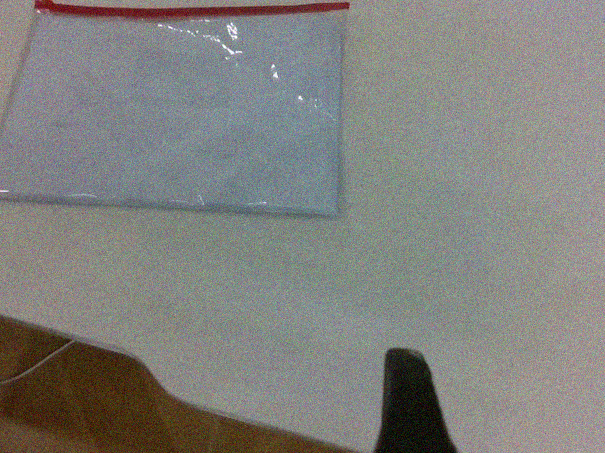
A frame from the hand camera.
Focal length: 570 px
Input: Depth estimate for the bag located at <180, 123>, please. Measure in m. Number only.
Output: 0.546
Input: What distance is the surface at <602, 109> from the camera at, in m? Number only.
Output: 0.579
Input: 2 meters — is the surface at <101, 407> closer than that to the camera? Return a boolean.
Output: true
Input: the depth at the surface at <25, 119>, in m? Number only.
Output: 0.541
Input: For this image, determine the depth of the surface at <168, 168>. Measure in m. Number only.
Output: 0.525
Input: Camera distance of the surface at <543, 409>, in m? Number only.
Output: 0.448
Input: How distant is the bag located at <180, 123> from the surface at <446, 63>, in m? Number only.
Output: 0.277
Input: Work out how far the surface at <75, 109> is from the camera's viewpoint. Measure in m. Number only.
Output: 0.549
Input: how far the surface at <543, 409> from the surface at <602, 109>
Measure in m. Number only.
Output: 0.313
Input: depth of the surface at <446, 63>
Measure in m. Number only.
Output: 0.594
